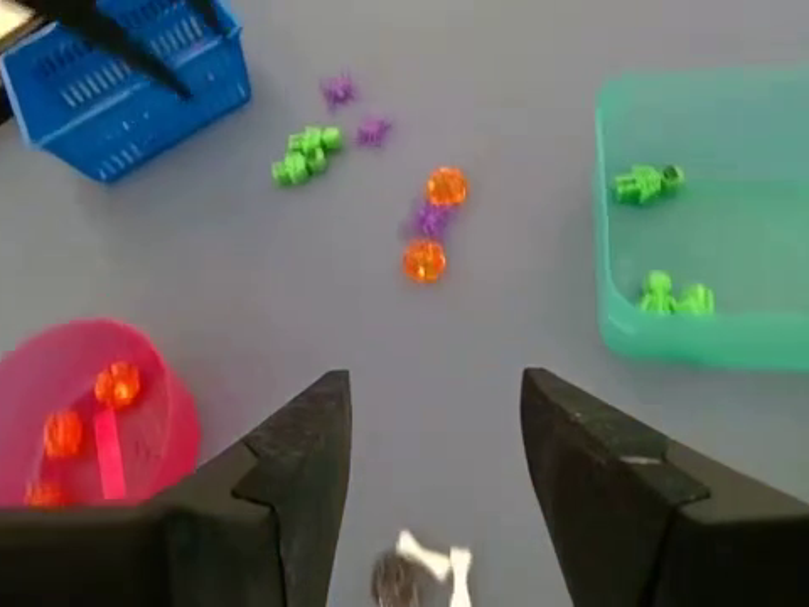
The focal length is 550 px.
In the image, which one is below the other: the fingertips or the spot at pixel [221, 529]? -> The spot at pixel [221, 529].
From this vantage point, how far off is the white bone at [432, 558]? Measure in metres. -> 0.235 m.
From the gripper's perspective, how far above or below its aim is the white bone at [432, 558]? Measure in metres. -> 0.129 m down.
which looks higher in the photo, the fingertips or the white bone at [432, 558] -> The fingertips.
